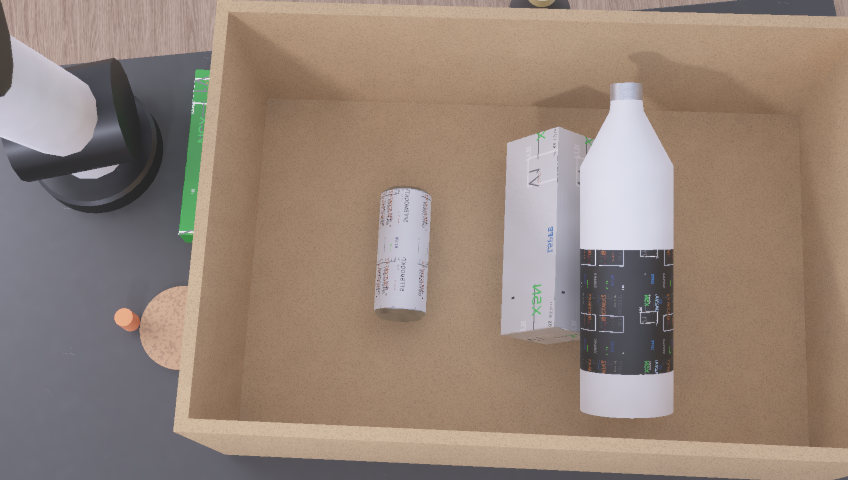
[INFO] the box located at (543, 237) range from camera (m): 1.19
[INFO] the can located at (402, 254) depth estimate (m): 1.23
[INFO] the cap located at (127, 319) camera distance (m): 1.25
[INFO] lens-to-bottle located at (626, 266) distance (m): 1.11
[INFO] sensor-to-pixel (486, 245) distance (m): 1.28
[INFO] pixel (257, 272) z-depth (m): 1.28
